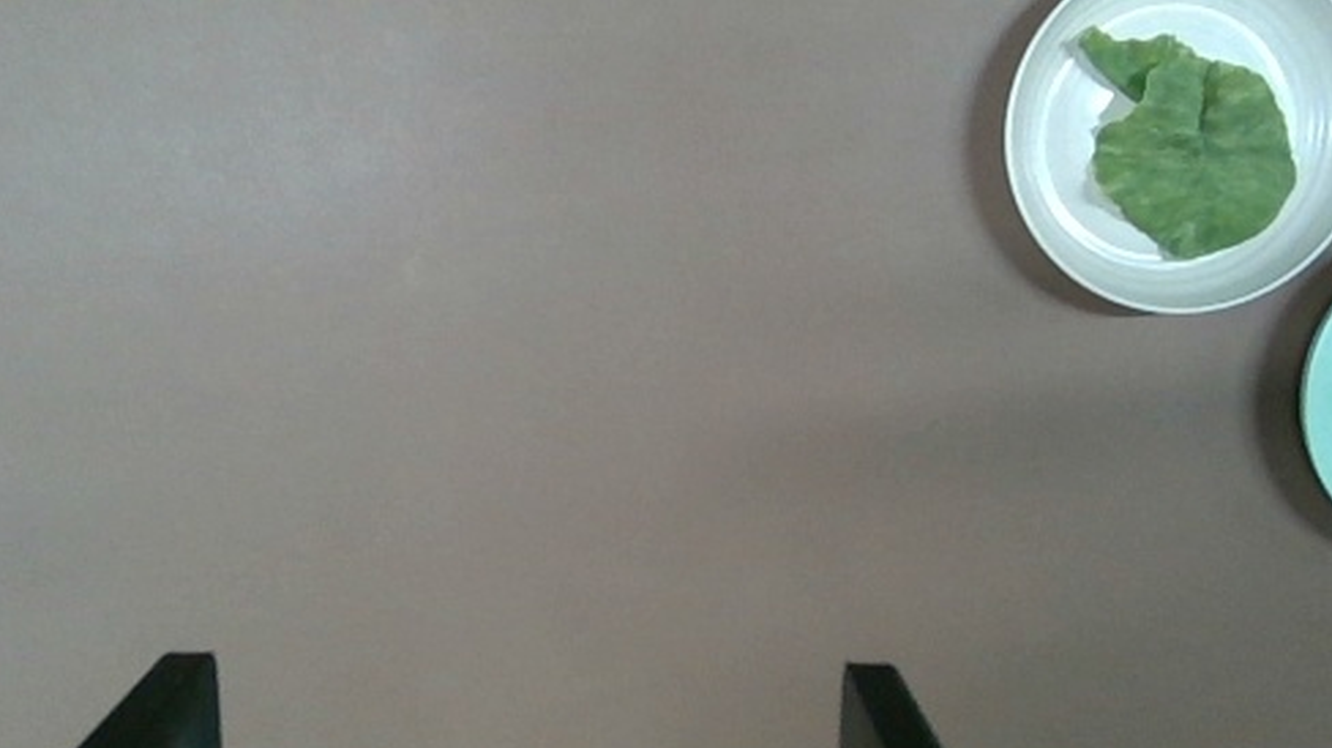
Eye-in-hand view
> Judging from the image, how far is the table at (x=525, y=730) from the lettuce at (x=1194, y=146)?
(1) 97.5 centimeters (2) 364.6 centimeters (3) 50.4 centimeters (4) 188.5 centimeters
3
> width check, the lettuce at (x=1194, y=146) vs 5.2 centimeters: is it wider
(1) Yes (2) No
1
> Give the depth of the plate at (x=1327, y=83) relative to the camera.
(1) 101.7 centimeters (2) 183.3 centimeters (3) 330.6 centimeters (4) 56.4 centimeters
4
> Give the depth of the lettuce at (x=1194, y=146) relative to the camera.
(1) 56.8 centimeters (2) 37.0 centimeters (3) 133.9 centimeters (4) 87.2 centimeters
1
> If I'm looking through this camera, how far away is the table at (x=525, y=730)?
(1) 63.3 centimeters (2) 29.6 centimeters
1
